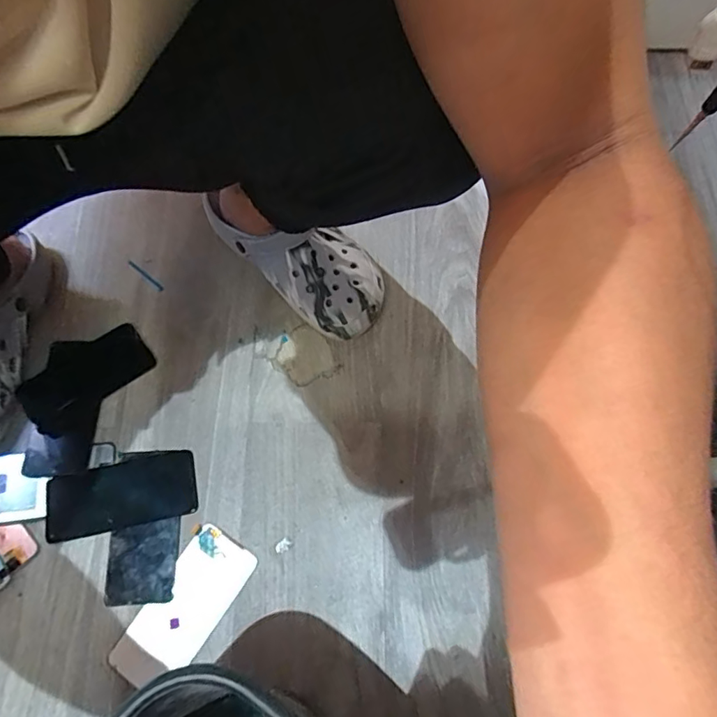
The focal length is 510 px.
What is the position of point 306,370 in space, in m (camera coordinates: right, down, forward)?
(-0.061, 0.014, 0.598)

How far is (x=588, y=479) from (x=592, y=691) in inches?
2.25

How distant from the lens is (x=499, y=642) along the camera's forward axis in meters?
0.504

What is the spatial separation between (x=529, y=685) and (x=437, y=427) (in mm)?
433

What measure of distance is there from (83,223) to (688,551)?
730 mm

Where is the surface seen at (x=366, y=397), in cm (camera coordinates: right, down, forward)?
(0.9, 4.5, 59.0)

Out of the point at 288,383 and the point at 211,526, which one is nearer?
the point at 211,526

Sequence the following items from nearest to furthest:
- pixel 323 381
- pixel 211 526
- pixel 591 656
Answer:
pixel 591 656 → pixel 211 526 → pixel 323 381

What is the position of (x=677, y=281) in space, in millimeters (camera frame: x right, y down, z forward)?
(109, -26, 174)

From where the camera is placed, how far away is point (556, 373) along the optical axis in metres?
0.179

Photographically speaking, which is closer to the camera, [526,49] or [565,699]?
[565,699]

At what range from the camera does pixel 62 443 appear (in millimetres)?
562

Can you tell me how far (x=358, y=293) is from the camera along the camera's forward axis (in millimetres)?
587

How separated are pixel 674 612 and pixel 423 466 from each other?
430mm

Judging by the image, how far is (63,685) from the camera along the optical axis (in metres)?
0.492

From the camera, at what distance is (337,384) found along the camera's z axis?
593mm

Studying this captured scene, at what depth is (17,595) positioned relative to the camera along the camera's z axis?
516 mm

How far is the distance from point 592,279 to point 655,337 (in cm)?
2.9

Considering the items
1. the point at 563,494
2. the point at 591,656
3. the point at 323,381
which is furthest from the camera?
the point at 323,381

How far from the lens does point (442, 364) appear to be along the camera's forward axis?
1.986 ft

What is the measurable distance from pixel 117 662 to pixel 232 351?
0.335 meters

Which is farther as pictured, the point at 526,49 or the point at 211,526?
the point at 211,526

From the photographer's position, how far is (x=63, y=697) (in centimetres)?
48.8
